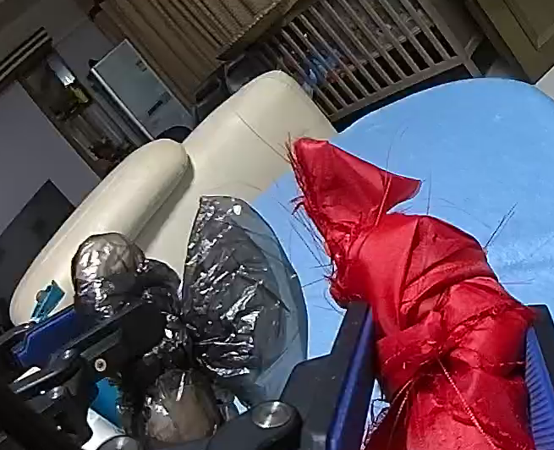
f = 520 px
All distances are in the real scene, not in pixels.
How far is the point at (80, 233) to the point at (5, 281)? Approximately 375 centimetres.
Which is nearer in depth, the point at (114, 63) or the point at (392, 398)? The point at (392, 398).
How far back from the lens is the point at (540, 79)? Approximately 184 centimetres.
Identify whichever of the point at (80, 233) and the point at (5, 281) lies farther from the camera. The point at (5, 281).
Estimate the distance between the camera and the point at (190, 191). Approximately 114 centimetres.
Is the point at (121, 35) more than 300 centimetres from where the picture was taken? Yes.
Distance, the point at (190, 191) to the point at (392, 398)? Approximately 106 centimetres.
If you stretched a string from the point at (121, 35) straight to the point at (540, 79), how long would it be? Approximately 416 centimetres.
